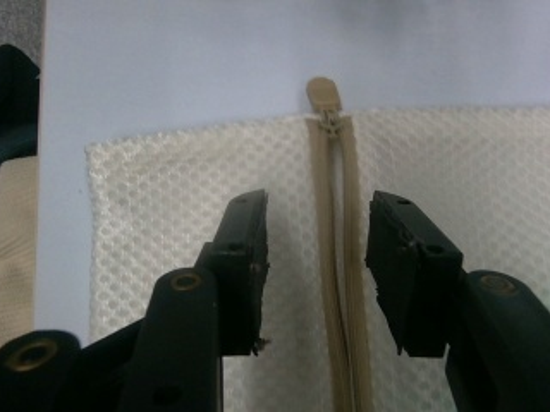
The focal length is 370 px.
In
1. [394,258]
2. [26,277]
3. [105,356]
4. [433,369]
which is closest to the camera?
[105,356]

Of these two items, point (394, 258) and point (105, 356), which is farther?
point (394, 258)

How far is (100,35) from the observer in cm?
14.2

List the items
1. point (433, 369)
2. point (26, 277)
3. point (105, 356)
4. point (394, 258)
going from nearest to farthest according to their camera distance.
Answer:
point (105, 356) < point (394, 258) < point (433, 369) < point (26, 277)

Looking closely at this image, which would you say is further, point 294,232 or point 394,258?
point 294,232

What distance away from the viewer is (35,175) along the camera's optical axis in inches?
7.74

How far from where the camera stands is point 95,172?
5.15 inches

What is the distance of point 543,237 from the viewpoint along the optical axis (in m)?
0.129

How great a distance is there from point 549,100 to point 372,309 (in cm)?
10.5

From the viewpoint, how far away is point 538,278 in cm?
12.6

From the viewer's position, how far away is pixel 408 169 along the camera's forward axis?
5.26 inches

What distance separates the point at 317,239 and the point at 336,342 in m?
0.034

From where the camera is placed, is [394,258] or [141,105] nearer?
[394,258]

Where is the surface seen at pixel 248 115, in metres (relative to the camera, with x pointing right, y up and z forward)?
(-0.010, 0.033, 0.137)

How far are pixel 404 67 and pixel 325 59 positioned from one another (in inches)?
1.20

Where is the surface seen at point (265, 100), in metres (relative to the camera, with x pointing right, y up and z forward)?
(-0.003, 0.039, 0.138)

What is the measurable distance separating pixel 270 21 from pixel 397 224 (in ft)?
0.331

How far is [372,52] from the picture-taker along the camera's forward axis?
0.467ft

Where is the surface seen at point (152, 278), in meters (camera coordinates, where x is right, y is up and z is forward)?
(-0.041, -0.024, 0.126)

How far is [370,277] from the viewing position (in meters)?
0.126

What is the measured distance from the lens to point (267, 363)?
0.399ft

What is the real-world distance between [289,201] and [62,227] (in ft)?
0.259

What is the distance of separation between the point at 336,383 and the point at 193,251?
6.3 centimetres
